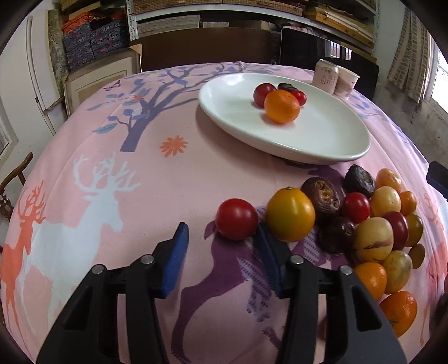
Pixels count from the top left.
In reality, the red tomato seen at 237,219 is 29 mm wide.
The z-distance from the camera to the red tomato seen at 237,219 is 108 mm.
